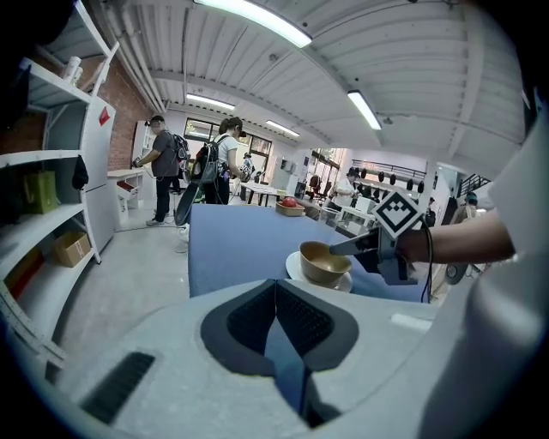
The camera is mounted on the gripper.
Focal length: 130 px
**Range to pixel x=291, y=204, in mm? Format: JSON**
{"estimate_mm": 719}

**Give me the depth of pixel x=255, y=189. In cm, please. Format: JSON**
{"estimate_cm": 185.0}

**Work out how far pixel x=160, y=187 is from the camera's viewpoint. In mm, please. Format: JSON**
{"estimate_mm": 1574}

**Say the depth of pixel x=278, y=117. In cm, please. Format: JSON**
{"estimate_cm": 357.8}

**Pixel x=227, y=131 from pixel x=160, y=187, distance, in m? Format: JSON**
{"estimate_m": 1.361}

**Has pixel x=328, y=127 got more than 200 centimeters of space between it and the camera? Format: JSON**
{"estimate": true}

